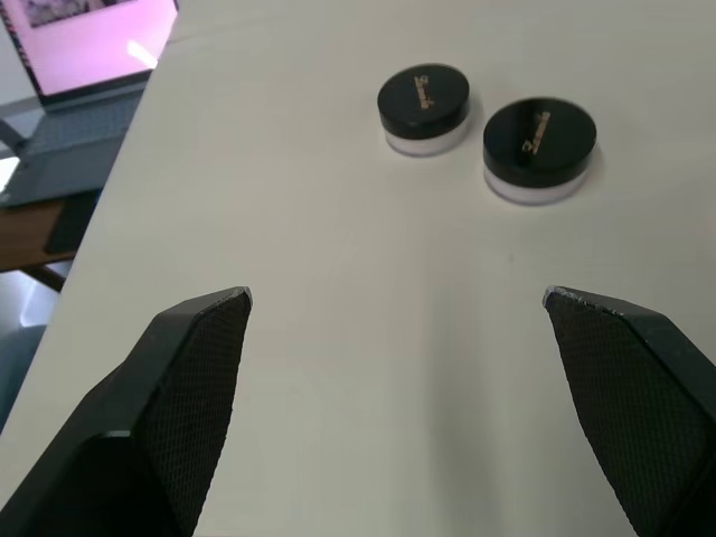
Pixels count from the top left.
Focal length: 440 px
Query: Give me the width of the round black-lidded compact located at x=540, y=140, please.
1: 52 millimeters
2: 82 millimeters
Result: 1
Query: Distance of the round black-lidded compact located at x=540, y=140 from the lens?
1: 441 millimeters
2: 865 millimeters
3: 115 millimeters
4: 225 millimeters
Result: 4
